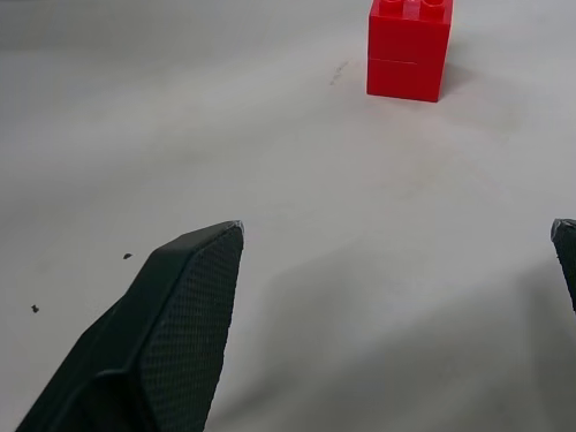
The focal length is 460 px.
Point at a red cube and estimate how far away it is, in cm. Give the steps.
Position in the image: (411, 10)
Opposite edges: (369, 31), (447, 40)
Span in pixels = √((447 − 369)² + (40 − 31)²) = 79 px
Physical span ≈ 3.1 cm
Depth = focal length × physical span / span in pixels = 460 × 3.1 / 79 = 18.1 cm
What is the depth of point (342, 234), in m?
0.146
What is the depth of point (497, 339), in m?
0.121
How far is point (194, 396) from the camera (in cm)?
7.1
